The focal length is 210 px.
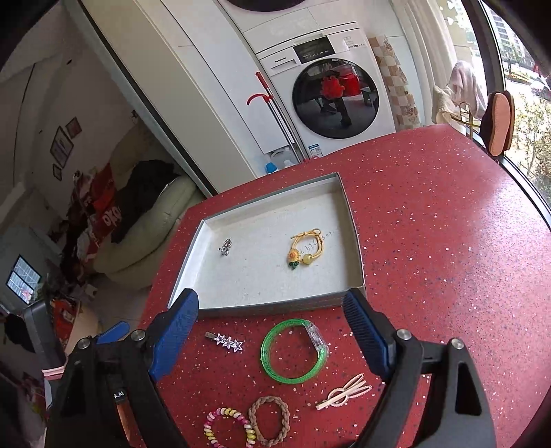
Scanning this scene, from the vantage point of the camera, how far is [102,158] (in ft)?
6.10

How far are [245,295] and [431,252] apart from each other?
25.3cm

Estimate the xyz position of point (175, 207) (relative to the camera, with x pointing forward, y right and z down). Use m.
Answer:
(0.969, -0.468, -0.138)

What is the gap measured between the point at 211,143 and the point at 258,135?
14.80 inches

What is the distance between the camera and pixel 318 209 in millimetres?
334

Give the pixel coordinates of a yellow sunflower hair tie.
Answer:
(303, 250)

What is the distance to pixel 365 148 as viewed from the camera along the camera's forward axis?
1.282 ft

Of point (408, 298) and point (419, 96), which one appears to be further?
point (419, 96)

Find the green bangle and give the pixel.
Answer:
(294, 352)

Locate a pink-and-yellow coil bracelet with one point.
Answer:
(229,429)

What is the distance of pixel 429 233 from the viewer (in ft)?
0.69

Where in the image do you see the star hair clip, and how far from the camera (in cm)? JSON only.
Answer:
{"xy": [226, 341], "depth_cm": 24.4}

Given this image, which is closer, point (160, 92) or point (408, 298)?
point (408, 298)

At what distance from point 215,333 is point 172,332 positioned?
0.715ft

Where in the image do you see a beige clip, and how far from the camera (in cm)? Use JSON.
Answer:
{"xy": [344, 391], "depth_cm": 15.1}

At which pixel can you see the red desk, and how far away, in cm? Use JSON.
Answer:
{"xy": [430, 214], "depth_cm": 22.6}

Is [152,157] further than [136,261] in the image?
Yes

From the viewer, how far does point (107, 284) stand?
2.04m

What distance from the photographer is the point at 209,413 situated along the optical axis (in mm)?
186

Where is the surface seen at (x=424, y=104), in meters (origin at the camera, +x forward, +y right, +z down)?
(0.757, 0.849, -0.715)

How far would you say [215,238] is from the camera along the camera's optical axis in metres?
0.42

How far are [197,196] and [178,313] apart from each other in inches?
47.52

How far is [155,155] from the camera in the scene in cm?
126.4
